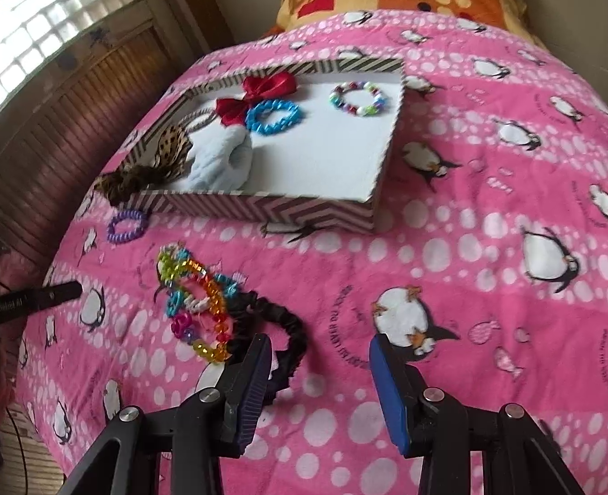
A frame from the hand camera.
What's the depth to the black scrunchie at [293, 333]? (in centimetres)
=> 15.6cm
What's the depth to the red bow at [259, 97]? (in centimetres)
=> 30.7cm
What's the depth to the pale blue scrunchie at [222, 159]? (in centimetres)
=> 20.9cm
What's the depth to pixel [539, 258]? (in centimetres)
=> 14.0cm
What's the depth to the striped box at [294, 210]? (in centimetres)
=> 18.4cm
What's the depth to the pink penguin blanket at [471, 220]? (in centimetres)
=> 17.0cm
